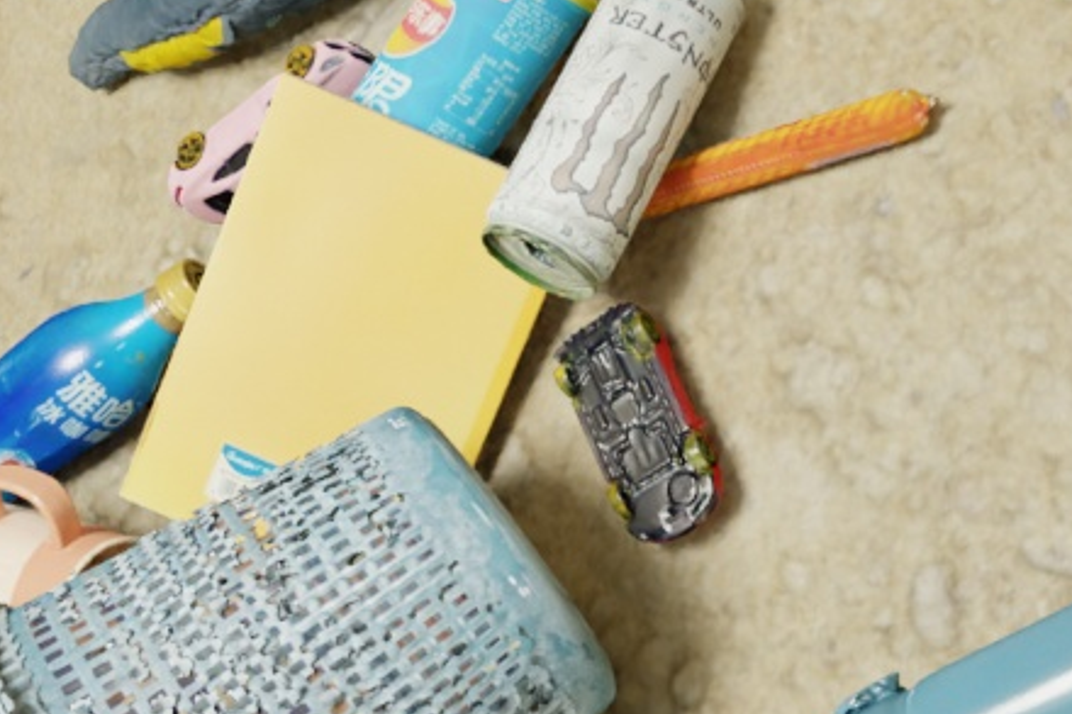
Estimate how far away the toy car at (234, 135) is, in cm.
106.4
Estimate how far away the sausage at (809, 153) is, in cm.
94.7
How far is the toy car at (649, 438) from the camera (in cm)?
94.6
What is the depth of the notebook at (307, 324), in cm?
98.9
